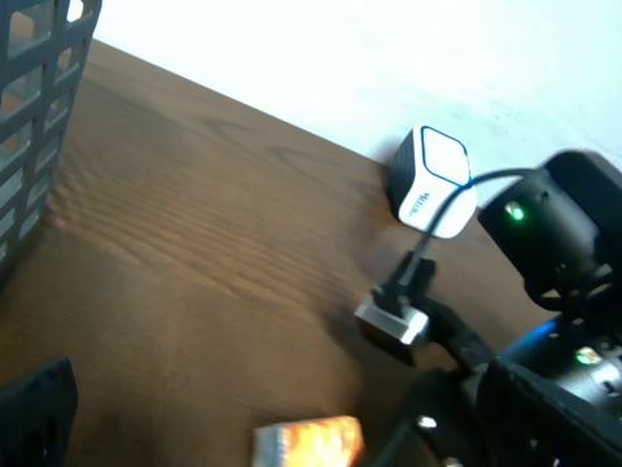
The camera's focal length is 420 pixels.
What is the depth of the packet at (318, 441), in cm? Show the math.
Real size ≈ 6.0 cm
Edge pixels: (253, 441), (363, 441)
Size in pixels = 363 - 253 = 110 px
Depth = focal length · real size / size in pixels = 420 · 6.0 / 110 = 22.9 cm
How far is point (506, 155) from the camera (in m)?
0.598
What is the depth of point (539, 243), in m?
0.223
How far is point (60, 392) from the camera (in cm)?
9.1
